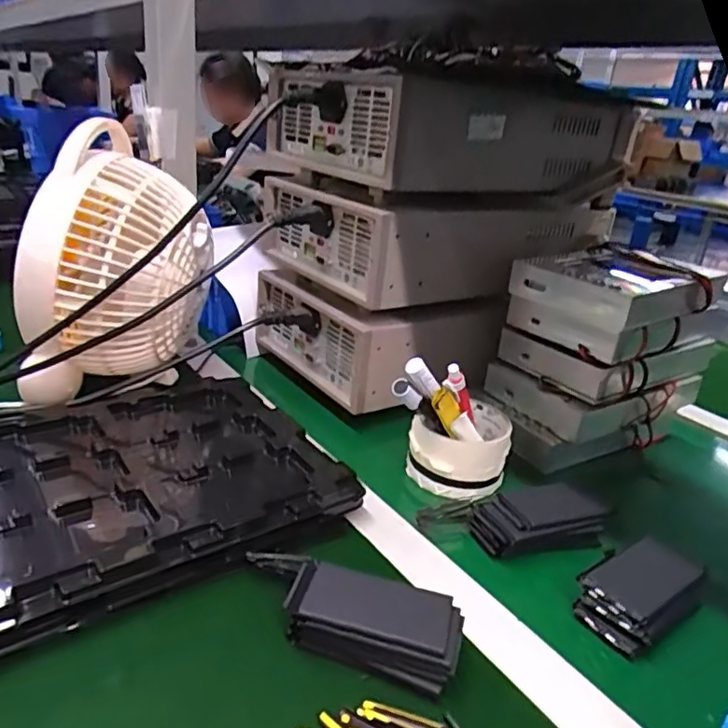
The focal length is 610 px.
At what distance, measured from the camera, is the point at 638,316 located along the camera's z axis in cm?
51.9

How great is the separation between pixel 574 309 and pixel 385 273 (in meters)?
0.174

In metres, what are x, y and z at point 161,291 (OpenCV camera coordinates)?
(-0.180, -0.064, 0.544)

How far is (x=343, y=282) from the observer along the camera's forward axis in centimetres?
59.3

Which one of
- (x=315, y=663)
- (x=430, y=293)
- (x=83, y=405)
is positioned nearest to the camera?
(x=315, y=663)

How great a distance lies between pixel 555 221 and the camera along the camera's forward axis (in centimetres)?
65.4

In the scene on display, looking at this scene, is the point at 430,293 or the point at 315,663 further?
the point at 430,293

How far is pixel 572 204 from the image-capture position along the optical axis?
65.5 centimetres

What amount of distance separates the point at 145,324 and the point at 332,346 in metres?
0.182

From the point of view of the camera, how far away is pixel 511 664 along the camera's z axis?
35.6 cm

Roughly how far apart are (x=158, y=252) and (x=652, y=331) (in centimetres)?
44.5

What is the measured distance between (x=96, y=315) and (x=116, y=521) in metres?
0.183

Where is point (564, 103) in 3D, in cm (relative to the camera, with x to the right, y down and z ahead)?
(19.4, -25.2, 59.2)

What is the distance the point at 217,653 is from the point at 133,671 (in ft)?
0.147

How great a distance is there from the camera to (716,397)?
907mm

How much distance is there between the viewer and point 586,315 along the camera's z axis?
54.5 cm

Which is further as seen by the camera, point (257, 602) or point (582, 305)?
point (582, 305)

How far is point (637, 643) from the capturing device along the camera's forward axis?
378mm

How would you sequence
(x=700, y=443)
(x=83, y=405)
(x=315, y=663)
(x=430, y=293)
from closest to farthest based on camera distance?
(x=315, y=663) < (x=83, y=405) < (x=430, y=293) < (x=700, y=443)

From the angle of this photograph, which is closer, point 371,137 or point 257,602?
point 257,602

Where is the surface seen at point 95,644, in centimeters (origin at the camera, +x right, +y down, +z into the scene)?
(-15.1, 15.8, 34.5)

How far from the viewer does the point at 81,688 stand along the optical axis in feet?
1.054

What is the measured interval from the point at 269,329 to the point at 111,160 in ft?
0.815
